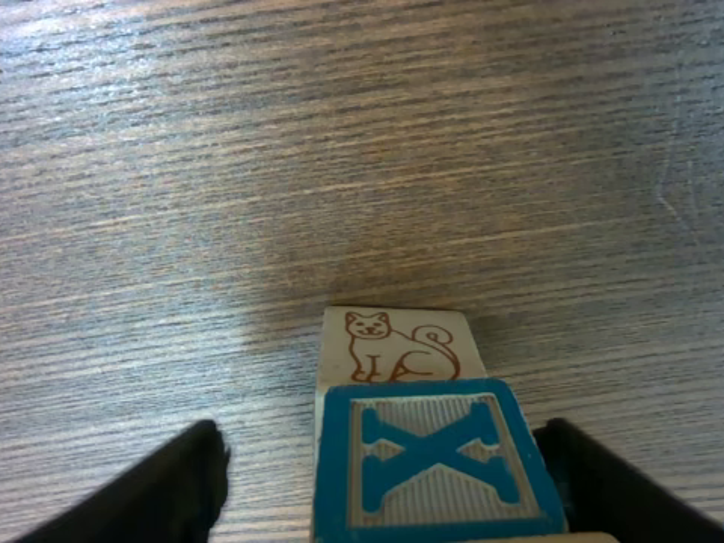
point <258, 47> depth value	8.9 centimetres
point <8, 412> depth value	12.2 centimetres
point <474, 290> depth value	10.8 centimetres
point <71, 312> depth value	11.1 centimetres
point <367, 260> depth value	10.5 centimetres
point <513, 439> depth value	7.0 centimetres
